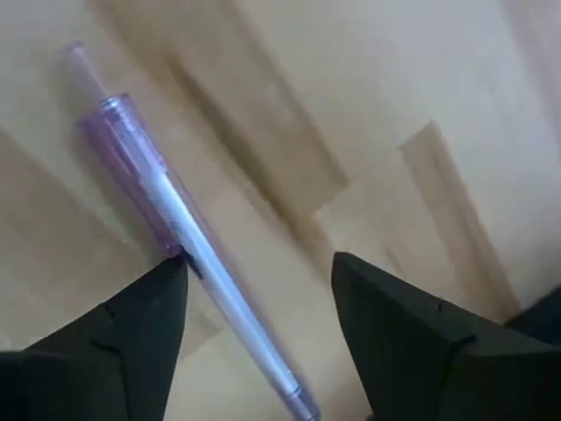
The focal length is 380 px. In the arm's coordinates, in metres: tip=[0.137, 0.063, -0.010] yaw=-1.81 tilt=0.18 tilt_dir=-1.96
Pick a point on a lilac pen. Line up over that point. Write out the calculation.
Lilac pen: at (182, 239)
Where the gripper would land: (259, 253)
Error right in the picture: about -0.024 m
Error up in the picture: about 0.009 m
Picture right, in the arm's axes = (cos(yaw), sin(yaw)) = (cos(-1.81), sin(-1.81)) = (-0.237, -0.972)
Picture up, in the arm's axes = (-sin(yaw), cos(yaw)) = (0.972, -0.237)
Move = error right * picture right + error up * picture up = -0.024 * (-0.237, -0.972) + 0.009 * (0.972, -0.237) = (0.014, 0.021) m
Goal = tip + move = (0.137, 0.063) + (0.014, 0.021) = (0.151, 0.084) m
Distance to move = sqrt(0.014^2 + 0.021^2) = 0.025 m
Lined up before moving (within 0.02 m)? 0.025 >= 0.02, so no
